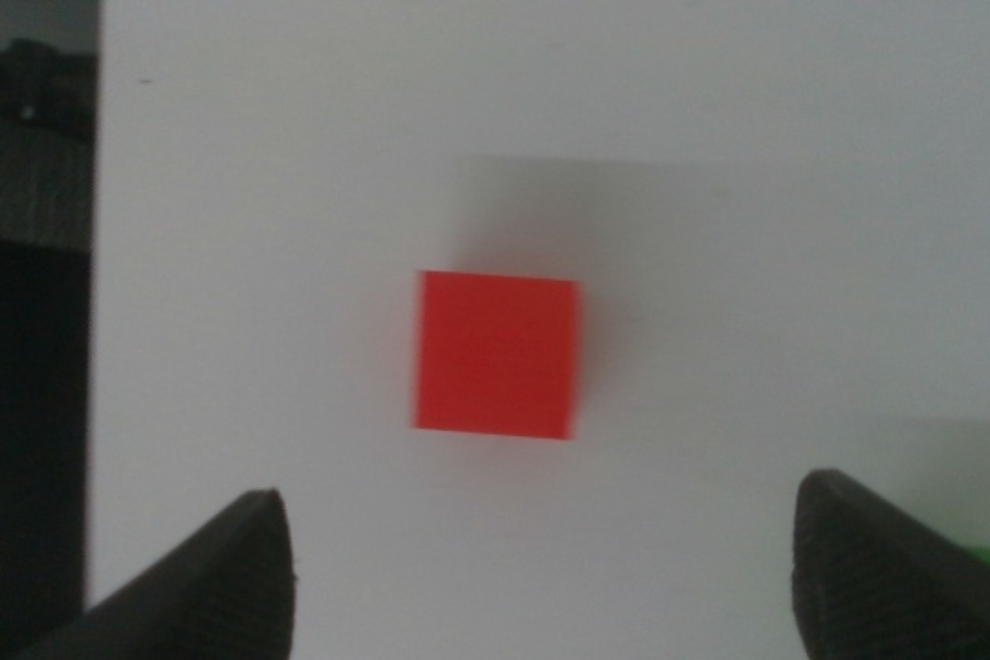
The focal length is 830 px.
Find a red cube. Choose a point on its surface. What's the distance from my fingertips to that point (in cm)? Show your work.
Where the fingertips would meet: at (549, 546), depth ≈ 11.9 cm
Red cube: at (497, 354), depth ≈ 25.5 cm
Forward = object depth - fingertip depth = 25.5 - 11.9 = 13.6 cm
Right of the fingertips ≈ -1.1 cm
Down from the fingertips ≈ -2.4 cm
Distance = √(forward² + right² + down²) = √(13.6² + (-1.1)² + (-2.4)²) = 13.9 cm
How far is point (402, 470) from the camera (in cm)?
30.8
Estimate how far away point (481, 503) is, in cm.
30.7
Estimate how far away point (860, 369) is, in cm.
30.3
